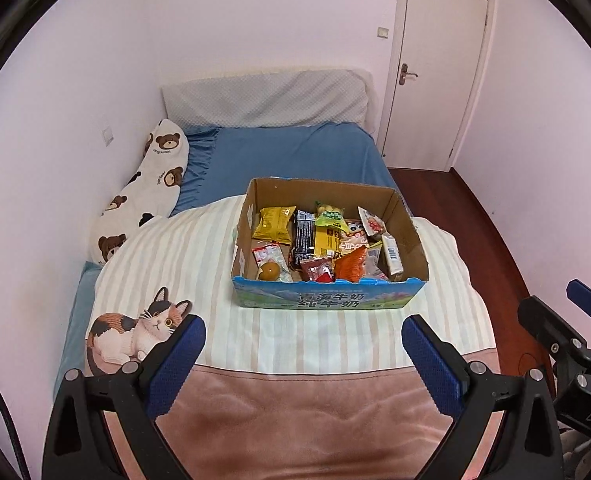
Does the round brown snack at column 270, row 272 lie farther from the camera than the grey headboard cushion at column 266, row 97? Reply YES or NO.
NO
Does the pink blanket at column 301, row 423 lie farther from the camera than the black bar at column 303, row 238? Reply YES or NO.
NO
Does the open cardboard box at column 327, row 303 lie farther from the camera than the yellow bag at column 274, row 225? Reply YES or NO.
NO
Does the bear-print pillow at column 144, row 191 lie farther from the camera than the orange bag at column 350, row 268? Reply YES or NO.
YES
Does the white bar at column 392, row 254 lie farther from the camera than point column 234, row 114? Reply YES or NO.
NO
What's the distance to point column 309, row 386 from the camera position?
~36.8 cm
